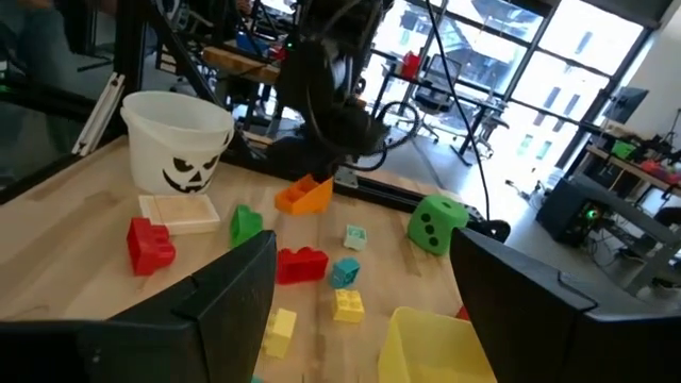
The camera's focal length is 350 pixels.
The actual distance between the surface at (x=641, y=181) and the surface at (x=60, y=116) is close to 436 cm.
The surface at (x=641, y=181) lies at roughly 332 cm from the camera.
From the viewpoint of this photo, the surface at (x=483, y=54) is 483 cm away.
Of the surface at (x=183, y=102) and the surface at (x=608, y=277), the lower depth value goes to the surface at (x=183, y=102).
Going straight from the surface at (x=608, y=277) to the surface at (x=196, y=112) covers 369 cm.
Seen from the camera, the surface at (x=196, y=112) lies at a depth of 56 cm.
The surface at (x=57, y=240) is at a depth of 37 cm.
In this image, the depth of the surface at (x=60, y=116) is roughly 61 cm.
